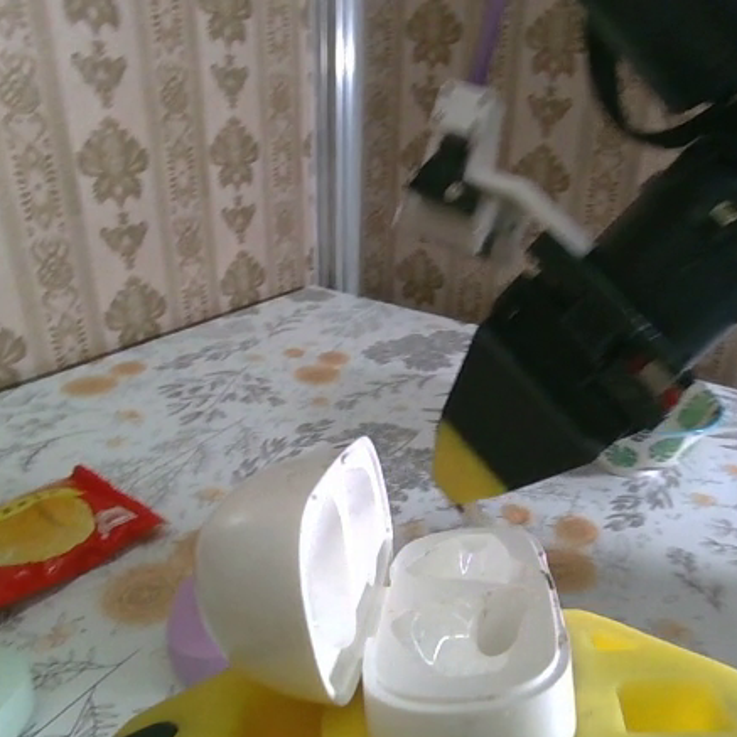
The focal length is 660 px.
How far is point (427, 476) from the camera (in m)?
0.453
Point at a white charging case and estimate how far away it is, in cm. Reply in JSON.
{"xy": [452, 631], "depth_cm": 6.5}
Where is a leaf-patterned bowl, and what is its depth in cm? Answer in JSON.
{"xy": [648, 451], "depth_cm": 43.5}
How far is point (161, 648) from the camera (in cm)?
30.1
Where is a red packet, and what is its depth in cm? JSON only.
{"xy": [44, 538], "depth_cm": 33.7}
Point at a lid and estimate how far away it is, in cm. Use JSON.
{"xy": [295, 547], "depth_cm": 5.5}
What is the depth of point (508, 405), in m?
0.219
